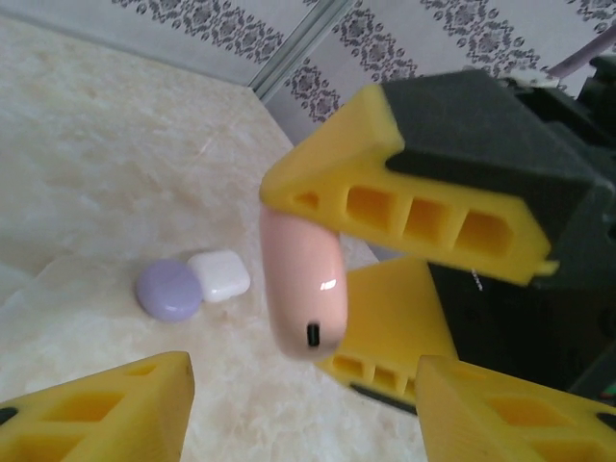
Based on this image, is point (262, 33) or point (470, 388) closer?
point (470, 388)

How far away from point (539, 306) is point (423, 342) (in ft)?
0.117

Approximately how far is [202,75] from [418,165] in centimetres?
59.6

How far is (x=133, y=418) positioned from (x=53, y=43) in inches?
17.35

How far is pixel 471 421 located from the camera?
0.213 feet

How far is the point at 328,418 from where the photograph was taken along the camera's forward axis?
340 mm

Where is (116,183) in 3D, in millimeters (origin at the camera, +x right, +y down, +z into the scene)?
(-160, -44, 327)

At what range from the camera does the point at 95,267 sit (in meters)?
0.265

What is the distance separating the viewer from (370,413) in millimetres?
387

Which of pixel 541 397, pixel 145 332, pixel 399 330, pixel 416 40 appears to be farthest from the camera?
pixel 416 40

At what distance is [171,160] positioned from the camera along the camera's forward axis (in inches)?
15.85

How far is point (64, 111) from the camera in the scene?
1.091 ft

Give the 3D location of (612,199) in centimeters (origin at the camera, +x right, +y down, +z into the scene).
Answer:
(5.2, -0.6, 6.2)

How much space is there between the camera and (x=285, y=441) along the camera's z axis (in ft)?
0.957

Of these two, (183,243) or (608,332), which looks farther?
(183,243)

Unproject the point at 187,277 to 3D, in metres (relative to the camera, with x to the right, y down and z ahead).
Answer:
(-0.088, 0.034, 0.292)

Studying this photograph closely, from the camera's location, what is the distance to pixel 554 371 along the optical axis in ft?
0.328

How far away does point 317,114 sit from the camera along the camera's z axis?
2.414 feet

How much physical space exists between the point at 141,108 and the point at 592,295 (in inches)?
17.30

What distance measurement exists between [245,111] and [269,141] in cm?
6.3

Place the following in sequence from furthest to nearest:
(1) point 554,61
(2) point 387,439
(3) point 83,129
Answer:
(1) point 554,61, (2) point 387,439, (3) point 83,129

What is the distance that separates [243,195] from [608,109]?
15.79 inches

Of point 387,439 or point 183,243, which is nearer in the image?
point 183,243
